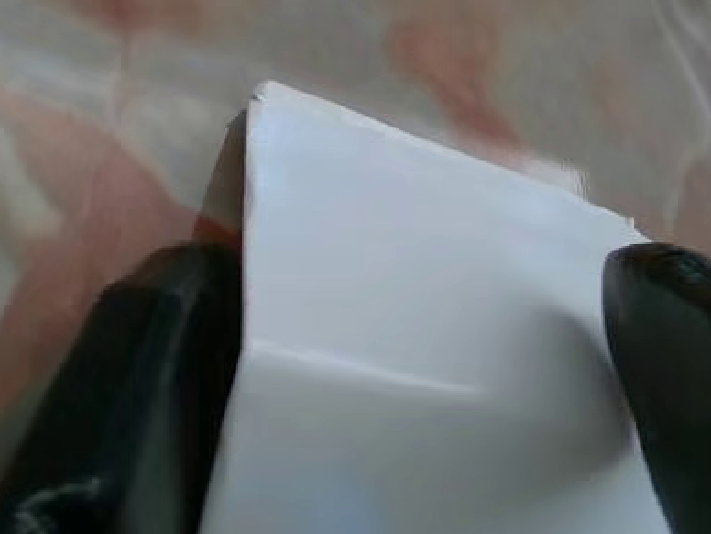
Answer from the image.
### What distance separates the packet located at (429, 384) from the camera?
approx. 9cm

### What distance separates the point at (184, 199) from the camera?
approx. 11cm

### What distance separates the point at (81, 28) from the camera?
approx. 11cm

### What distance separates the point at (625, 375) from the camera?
approx. 9cm

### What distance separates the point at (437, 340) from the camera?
approx. 9cm

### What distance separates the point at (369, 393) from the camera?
approx. 8cm

